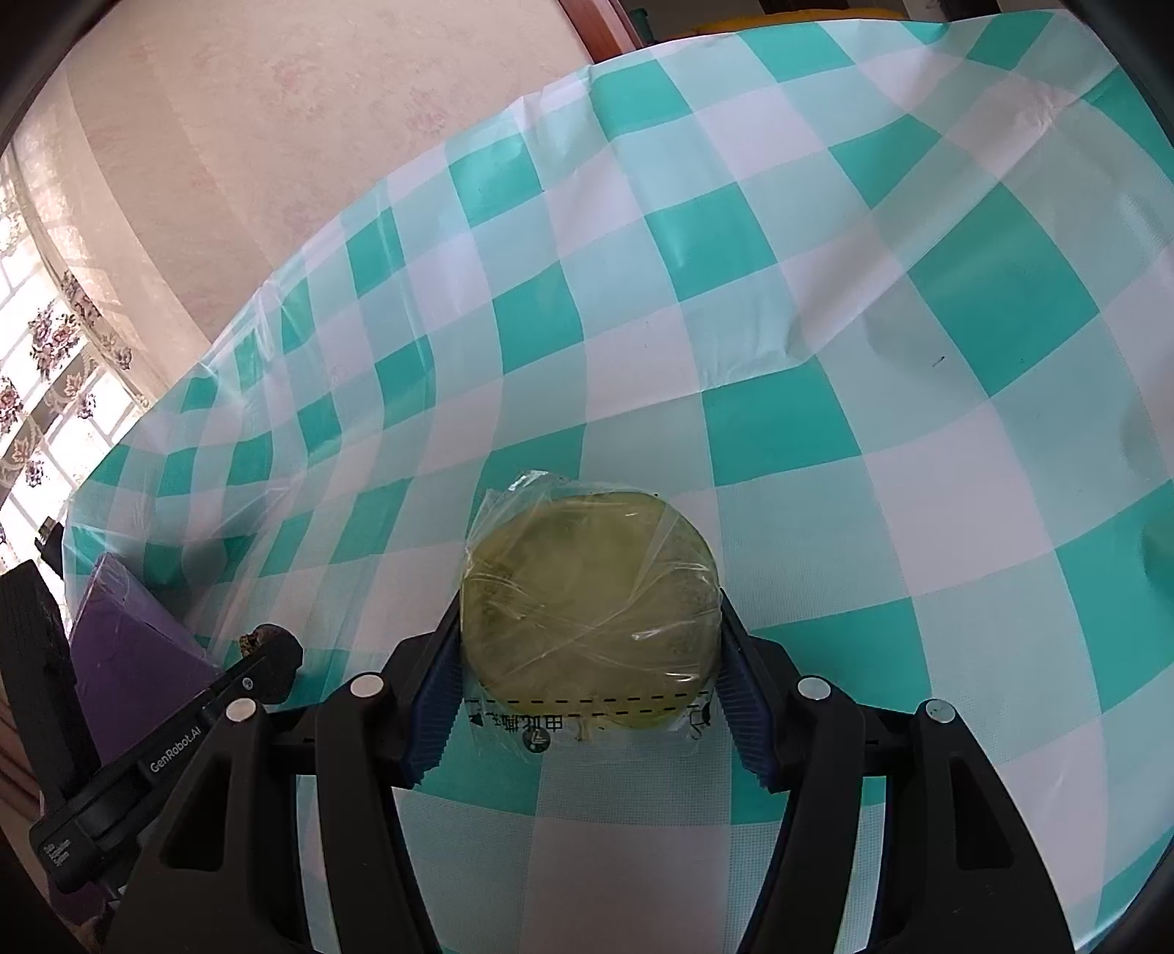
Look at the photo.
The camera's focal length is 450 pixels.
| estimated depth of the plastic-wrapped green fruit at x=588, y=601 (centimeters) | 10 |
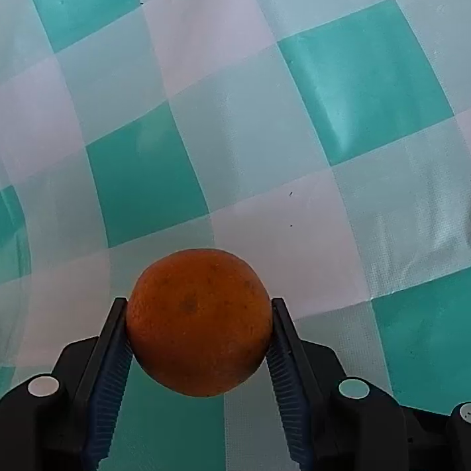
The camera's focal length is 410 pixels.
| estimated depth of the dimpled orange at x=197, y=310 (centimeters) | 10 |
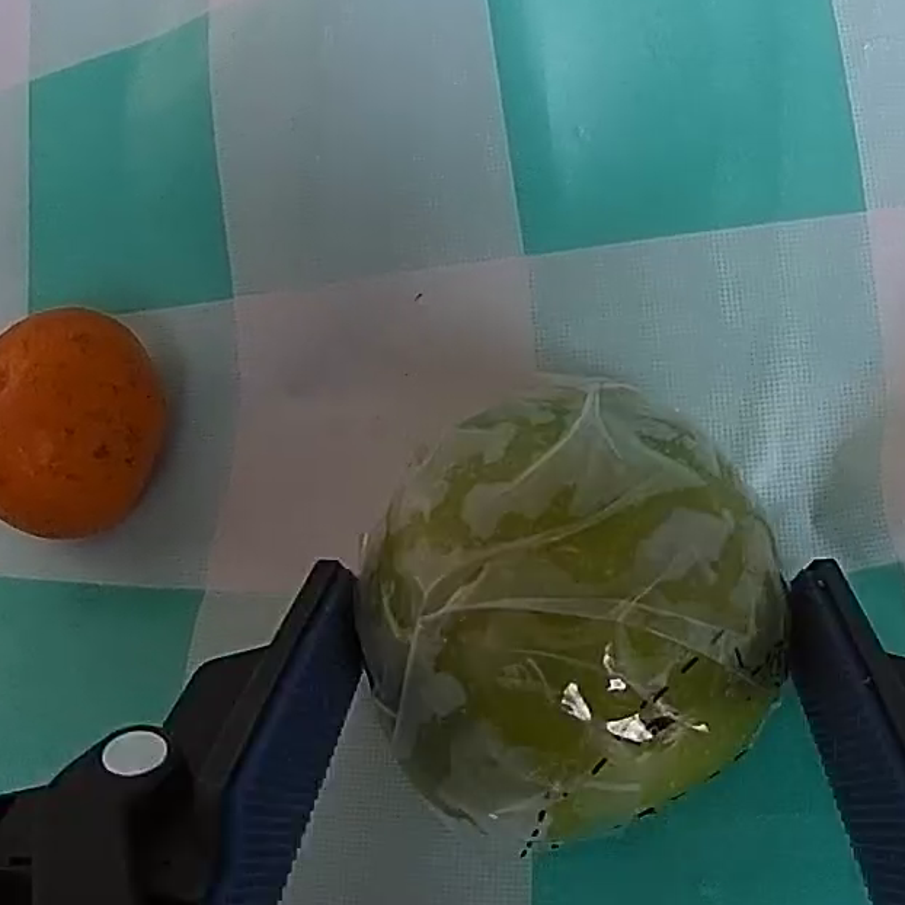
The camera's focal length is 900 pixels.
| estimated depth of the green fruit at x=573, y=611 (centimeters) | 9 |
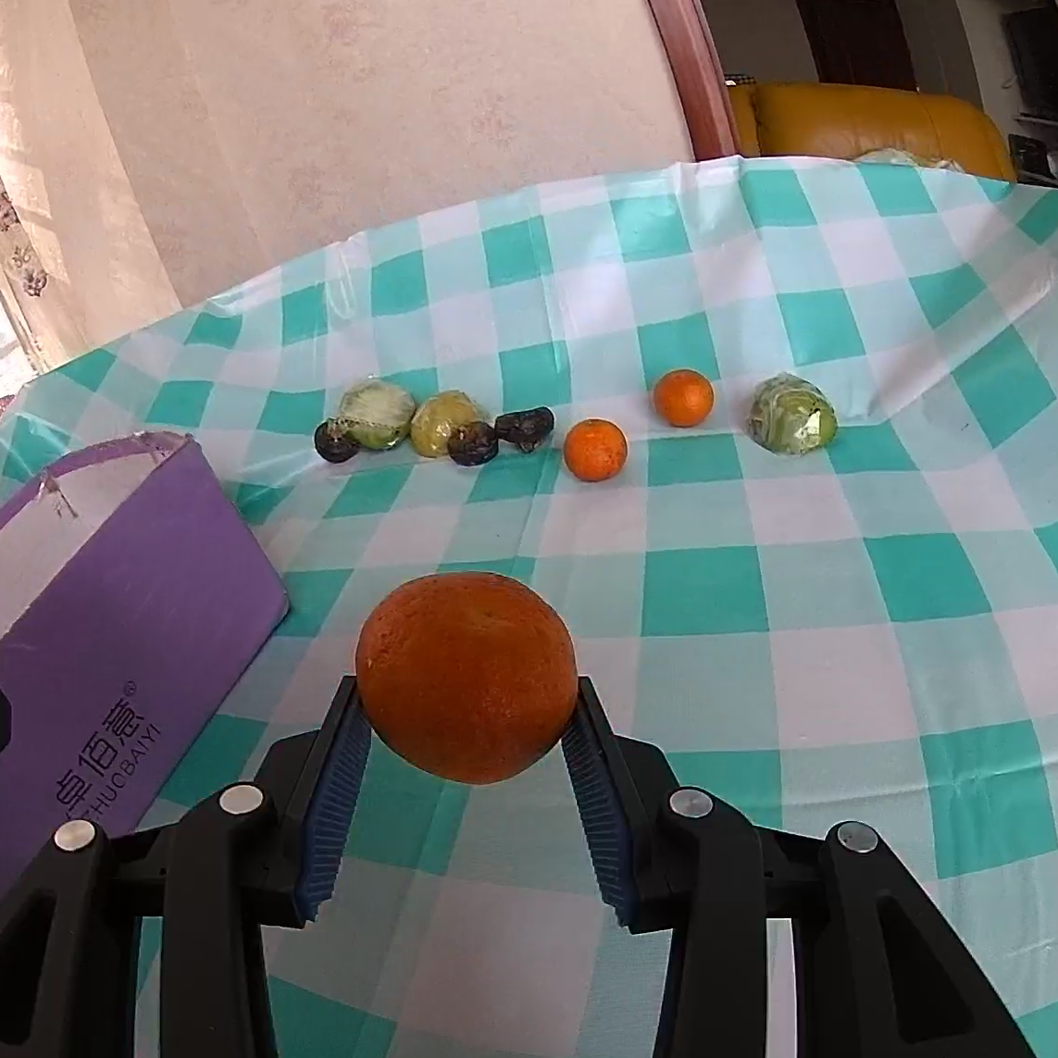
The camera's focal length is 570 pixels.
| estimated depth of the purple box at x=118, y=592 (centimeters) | 22 |
